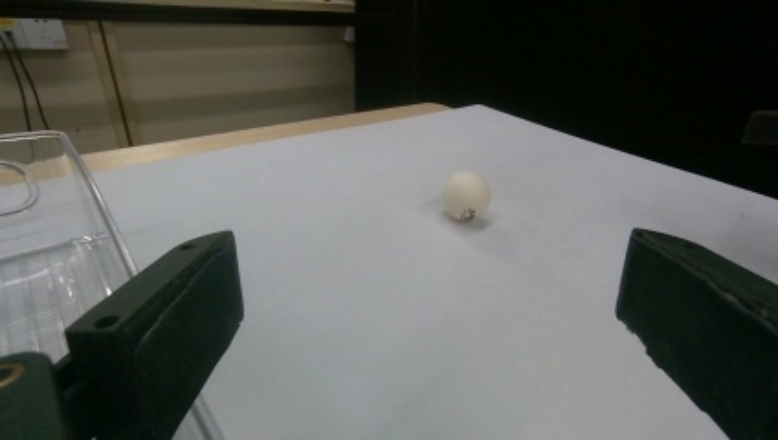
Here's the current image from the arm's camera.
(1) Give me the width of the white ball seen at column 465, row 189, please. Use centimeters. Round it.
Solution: 4
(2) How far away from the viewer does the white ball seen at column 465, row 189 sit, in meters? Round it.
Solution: 0.31
